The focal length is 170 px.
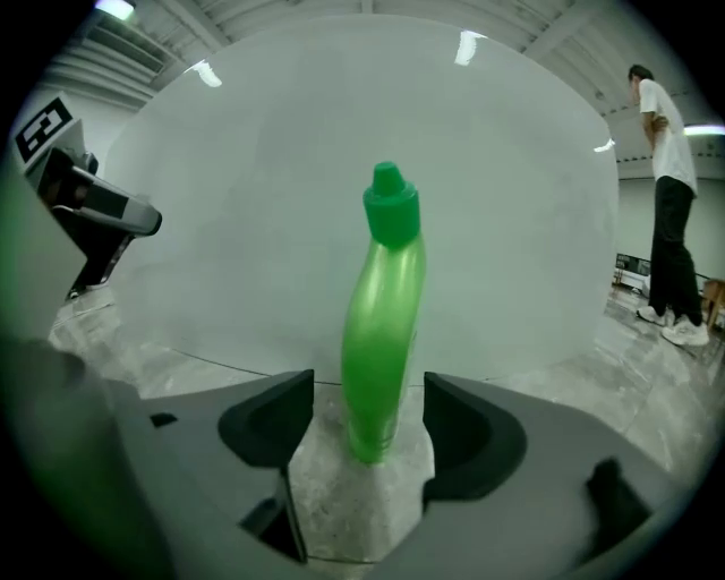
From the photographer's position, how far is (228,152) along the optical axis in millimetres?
449

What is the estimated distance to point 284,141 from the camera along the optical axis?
45.0cm

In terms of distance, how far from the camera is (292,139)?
449mm

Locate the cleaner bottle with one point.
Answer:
[384, 318]
